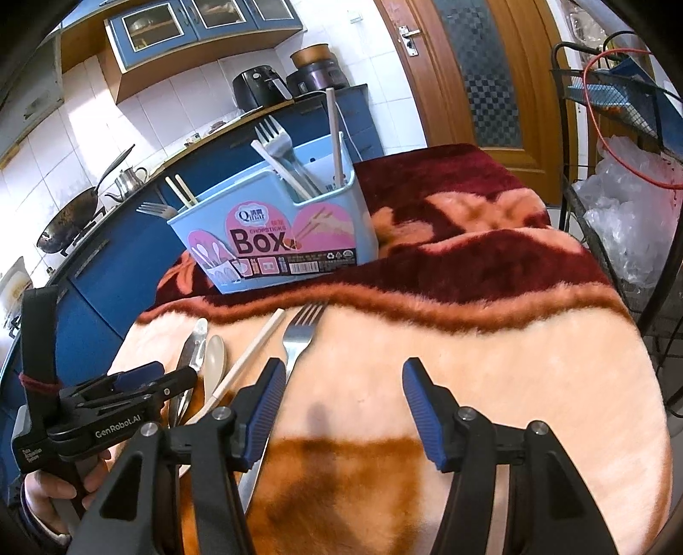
Q: how about the point at <249, 513>, is it farther than 50 mm from the camera
A: yes
Q: What depth would a depth sensor at the camera report for the point at <309, 167>? Measure in millimeters.
A: 223 mm
Q: what's the real distance the point at <213, 464> to the point at <249, 513>
Measure in millimeters.
A: 90 mm
Q: Depth to the point at <329, 182>, please. Measure in millimeters.
A: 231 mm
Q: The point at <375, 103> closer than the point at <213, 464>?
A: no
Q: The point at <329, 182> is how far from the point at <512, 337>? Measure in millimeters.
A: 200 mm
Q: distance camera the point at <325, 147>
Measure in millimeters.
A: 208 mm
